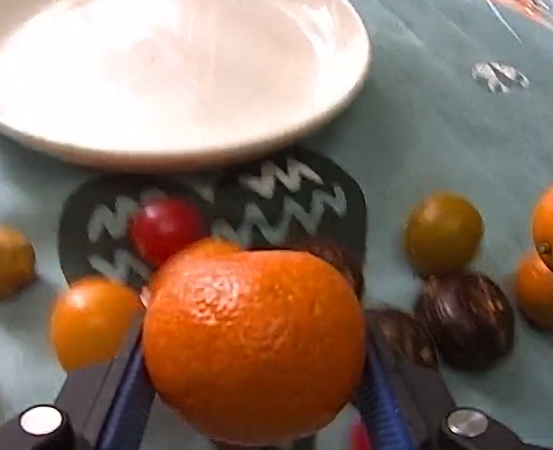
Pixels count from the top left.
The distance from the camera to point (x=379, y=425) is 3.7 inches.
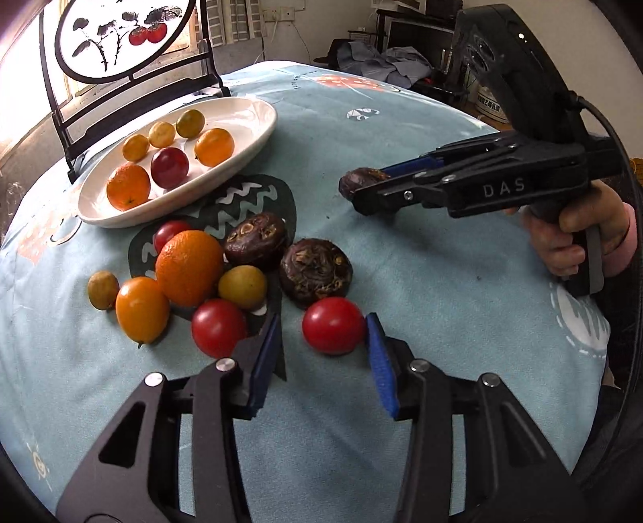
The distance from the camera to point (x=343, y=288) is 5.2 inches.
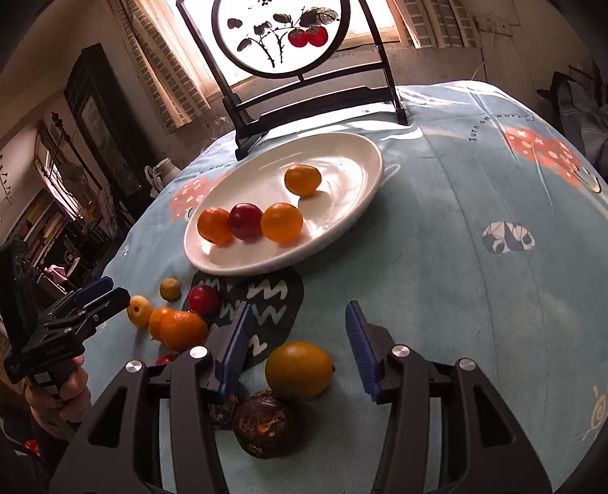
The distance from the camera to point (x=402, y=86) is 17.7 inches.
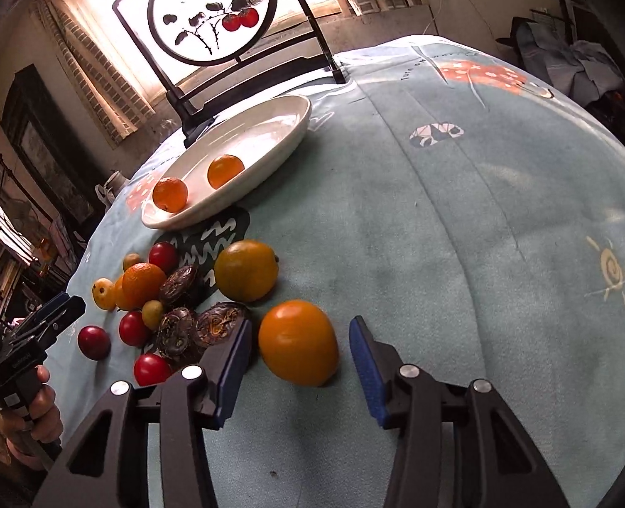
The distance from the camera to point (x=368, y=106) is 10.2 inches.
